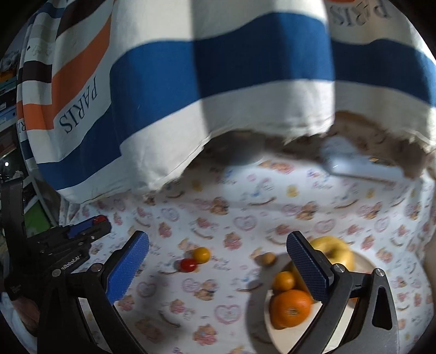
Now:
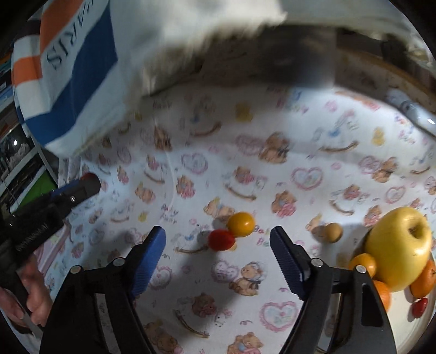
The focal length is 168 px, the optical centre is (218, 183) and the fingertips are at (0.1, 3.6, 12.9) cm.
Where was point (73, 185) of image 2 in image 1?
[89, 226]
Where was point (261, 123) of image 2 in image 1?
[207, 192]
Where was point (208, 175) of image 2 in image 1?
[179, 222]
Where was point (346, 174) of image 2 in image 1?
[273, 218]
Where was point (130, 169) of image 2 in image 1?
[124, 215]
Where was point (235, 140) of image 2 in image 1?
[194, 201]
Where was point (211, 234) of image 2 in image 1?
[182, 261]
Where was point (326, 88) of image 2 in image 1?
[252, 163]
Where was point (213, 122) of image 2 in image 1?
[179, 190]
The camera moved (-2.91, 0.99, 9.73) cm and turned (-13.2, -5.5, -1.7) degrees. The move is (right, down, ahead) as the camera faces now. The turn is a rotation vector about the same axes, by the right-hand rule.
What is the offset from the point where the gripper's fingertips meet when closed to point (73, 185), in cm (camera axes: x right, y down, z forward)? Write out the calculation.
In image 1: (89, 226)
Lens distortion: noticeable, but triangulation still works here
Corrected for the turn = (89, 226) rotated by (13.2, 5.5, 1.7) degrees = (115, 182)
Shift in x = 115 - 73 = 42 px
Pixels from centre = 115 - 218 = -103 px
Depth = (focal length · move right - pixels from centre · move ahead) / shift = (168 · (-2.91) - (-103) · 9.73) / 42 = (-488.88 - (-1002.19)) / 42 = 513.31 / 42 = 12.2 cm
Right of the camera ≈ -14.5 cm
Down from the camera ≈ 0.2 cm
From the fingertips = (right, down, depth) - fingertips = (-14.5, 0.2, 12.2) - (0.1, 3.6, 12.9) = (-14.6, -3.4, -0.7) cm
Would the fingertips close on that exact spot? no
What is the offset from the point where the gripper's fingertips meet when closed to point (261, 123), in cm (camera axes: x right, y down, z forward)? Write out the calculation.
In image 1: (207, 192)
Lens distortion: too large to triangulate
Depth by eye ≈ 13.8 cm
Right of the camera ≈ 3.8 cm
Down from the camera ≈ -5.3 cm
From the fingertips = (right, down, depth) - fingertips = (3.8, -5.3, 13.8) - (0.1, 3.6, 12.9) = (3.7, -8.9, 0.9) cm
Would the fingertips close on that exact spot? no
